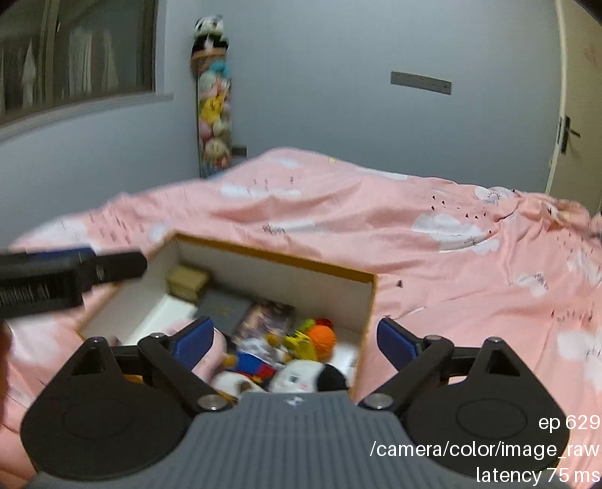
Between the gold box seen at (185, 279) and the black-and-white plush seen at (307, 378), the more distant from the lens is the gold box.
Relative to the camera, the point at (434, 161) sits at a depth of 168 centimeters.
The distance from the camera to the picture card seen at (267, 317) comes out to 38 centimeters.
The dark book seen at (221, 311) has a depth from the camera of 37 centimeters.
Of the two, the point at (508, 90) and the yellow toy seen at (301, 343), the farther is the point at (508, 90).
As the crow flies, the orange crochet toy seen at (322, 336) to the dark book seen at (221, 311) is 14 centimeters.
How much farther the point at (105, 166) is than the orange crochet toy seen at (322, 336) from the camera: 96 centimeters.
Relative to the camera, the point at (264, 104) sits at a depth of 187 centimeters.
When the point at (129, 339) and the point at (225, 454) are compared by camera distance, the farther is the point at (129, 339).
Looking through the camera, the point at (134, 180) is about 153 centimeters away.
